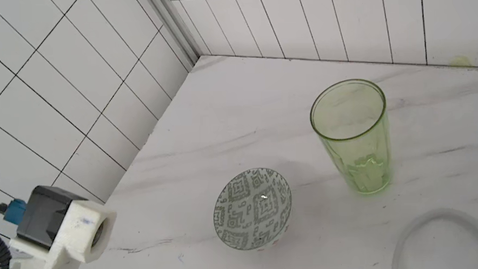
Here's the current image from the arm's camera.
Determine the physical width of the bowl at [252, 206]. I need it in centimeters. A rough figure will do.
11 centimeters
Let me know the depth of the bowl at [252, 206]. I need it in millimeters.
550 millimeters
